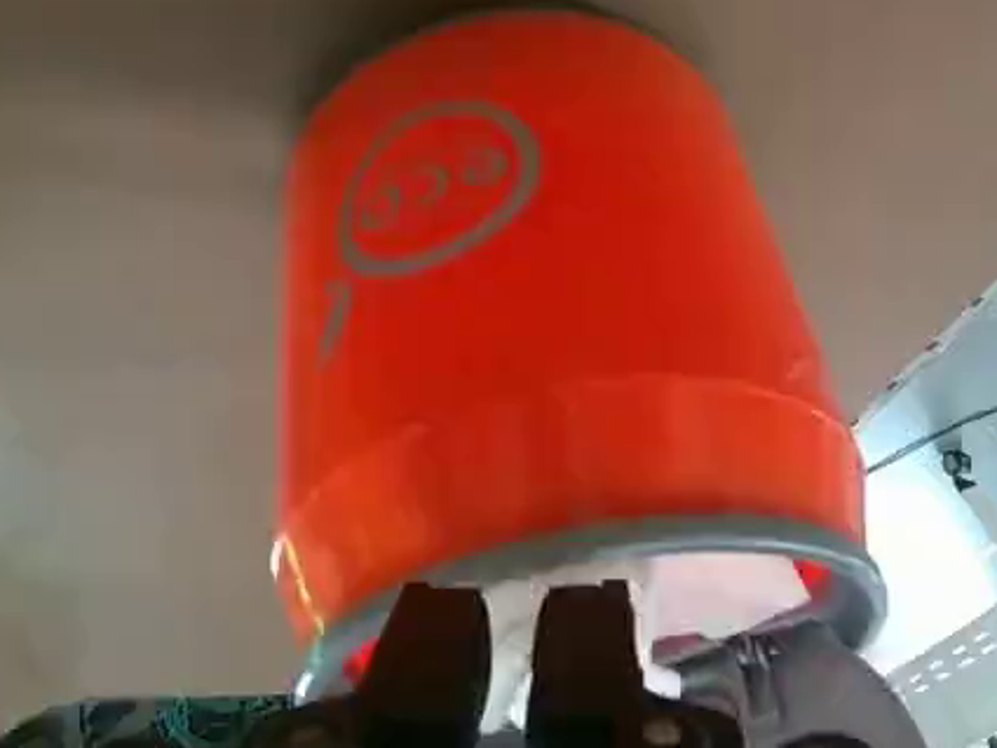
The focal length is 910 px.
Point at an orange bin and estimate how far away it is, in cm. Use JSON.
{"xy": [554, 364], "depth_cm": 21.3}
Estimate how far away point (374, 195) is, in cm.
26.6
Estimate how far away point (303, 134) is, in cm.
32.0
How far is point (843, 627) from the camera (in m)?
0.269
